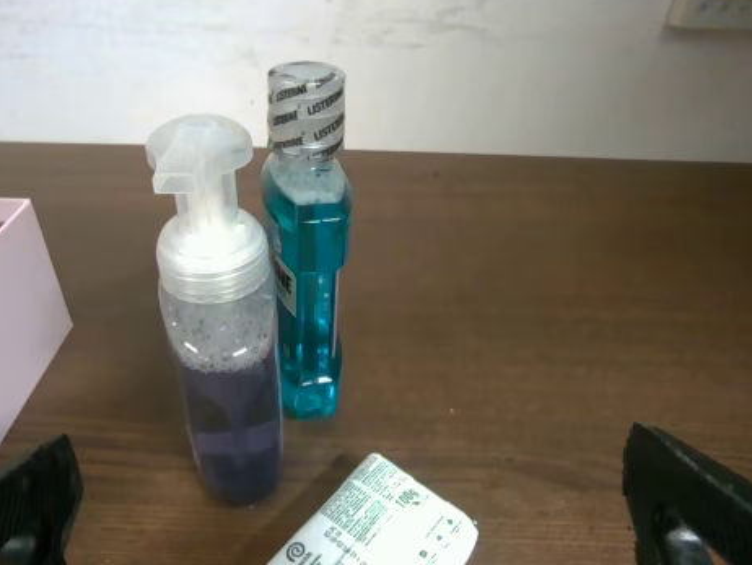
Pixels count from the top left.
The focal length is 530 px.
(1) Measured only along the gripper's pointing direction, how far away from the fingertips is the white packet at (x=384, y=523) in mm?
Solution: 75 millimetres
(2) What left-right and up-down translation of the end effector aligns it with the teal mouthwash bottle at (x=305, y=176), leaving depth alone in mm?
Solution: Left by 11 millimetres; up by 17 millimetres
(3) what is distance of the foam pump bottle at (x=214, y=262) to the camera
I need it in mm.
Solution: 181 millimetres
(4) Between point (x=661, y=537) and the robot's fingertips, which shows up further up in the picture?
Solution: The robot's fingertips
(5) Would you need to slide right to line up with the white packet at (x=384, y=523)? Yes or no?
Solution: Yes
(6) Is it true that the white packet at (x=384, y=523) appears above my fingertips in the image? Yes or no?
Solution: No
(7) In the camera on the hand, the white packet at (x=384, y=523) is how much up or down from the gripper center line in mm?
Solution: Down by 105 millimetres
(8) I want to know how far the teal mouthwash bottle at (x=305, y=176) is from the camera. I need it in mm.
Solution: 214 millimetres
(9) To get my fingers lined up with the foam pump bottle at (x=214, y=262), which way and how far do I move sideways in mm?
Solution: Left by 41 millimetres
